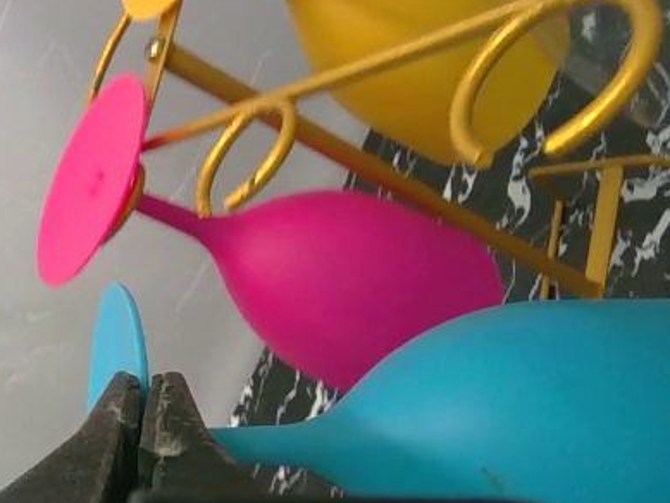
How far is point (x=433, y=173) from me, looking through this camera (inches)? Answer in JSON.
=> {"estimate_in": 24.2}
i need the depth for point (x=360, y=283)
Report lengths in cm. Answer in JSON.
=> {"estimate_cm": 27.7}
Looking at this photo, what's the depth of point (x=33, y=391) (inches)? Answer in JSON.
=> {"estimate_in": 24.1}
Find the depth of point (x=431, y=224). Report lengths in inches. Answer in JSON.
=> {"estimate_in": 11.9}
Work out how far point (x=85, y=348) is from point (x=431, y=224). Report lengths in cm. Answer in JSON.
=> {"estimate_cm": 42.1}
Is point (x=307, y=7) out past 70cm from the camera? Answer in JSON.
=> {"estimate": false}
